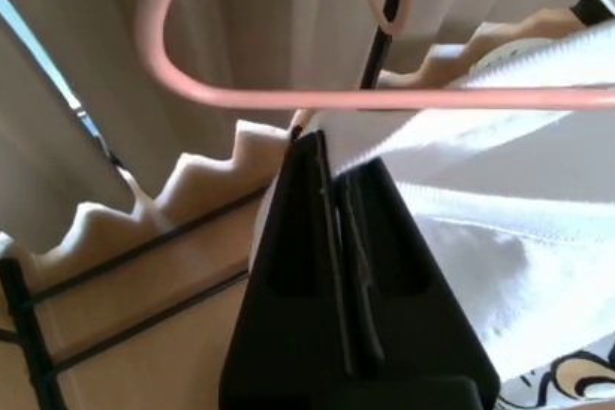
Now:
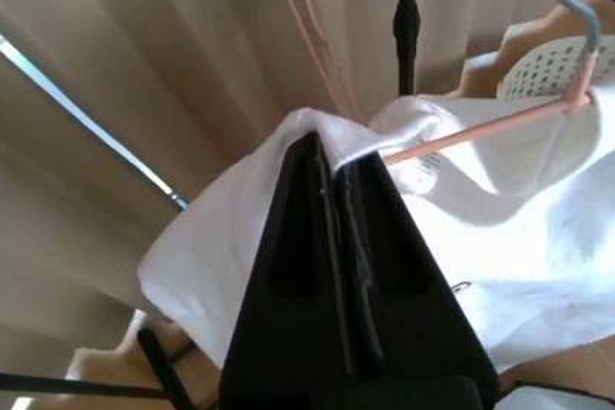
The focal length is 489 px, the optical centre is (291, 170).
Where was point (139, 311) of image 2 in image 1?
[5, 235]
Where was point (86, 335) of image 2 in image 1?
out of view
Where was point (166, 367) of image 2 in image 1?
[26, 306]
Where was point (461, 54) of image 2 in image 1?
[432, 34]
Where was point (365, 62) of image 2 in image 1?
[336, 5]
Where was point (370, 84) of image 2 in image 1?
[333, 35]
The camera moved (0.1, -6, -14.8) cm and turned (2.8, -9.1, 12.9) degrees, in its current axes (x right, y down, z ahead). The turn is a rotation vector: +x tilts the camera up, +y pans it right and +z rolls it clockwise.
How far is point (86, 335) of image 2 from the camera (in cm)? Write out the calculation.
Match in image 1: out of view, so can't triangulate
Depth ≈ 114.7 cm
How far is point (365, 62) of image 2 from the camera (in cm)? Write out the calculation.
Match in image 1: (336, 5)
Lens distortion: small
With the camera's turn undone = (336, 5) rotated by (-2.8, 9.1, -12.9) degrees = (378, 13)
Shift in y = 13 − 62 = -49 px
Pixels from centre = 13 − 170 = -157 px
Depth = (focal length × move down − pixels from centre × move ahead) ÷ shift = (489 × (-6) − (-157) × (-14.8)) ÷ (-49) = (-2934 − 2323.6) ÷ (-49) = -5257.6 ÷ (-49) = 107.3 cm
